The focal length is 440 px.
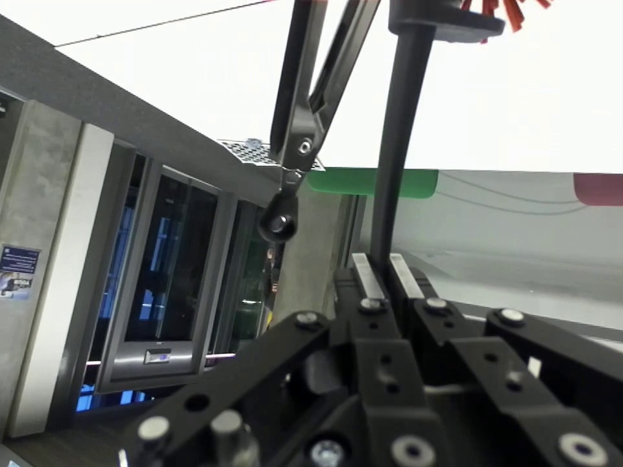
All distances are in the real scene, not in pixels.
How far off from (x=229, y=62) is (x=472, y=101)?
46.3 cm

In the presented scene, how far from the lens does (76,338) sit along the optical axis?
430.3 centimetres

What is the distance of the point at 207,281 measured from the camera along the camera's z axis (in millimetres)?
6286

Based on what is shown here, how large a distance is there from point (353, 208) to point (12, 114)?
336.2 centimetres

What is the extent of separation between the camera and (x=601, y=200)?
3.867ft

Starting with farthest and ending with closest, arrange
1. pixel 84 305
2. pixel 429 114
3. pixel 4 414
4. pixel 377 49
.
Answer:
pixel 84 305 → pixel 4 414 → pixel 429 114 → pixel 377 49

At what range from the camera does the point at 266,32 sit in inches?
28.57

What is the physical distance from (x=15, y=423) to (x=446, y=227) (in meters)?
3.906

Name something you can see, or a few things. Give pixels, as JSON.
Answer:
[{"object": "dark rod", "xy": [396, 129]}]

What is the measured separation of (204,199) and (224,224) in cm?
49.9

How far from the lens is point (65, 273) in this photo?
12.885ft

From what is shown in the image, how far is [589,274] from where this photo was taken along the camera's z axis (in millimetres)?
1770

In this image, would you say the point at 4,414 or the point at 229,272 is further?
the point at 229,272

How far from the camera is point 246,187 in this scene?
5.715 m

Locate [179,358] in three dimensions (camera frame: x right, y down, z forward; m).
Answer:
(-1.785, 1.686, 5.924)

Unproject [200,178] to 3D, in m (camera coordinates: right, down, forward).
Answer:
(-1.418, -0.711, 5.623)

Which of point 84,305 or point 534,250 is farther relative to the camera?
point 84,305

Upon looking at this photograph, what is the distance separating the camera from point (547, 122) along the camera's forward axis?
0.872 meters
